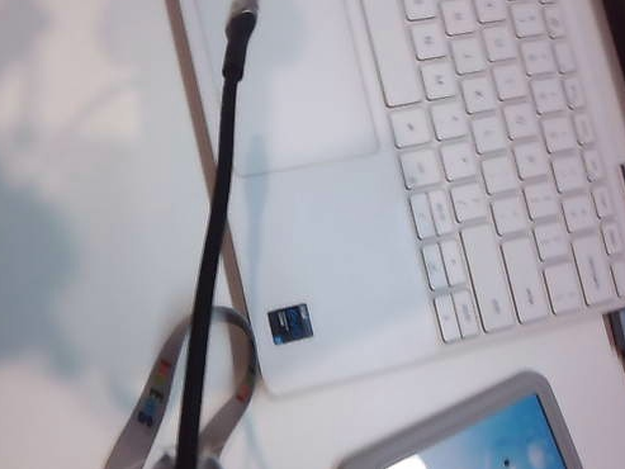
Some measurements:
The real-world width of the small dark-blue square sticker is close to 18 mm.
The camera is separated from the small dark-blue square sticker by 246 mm.
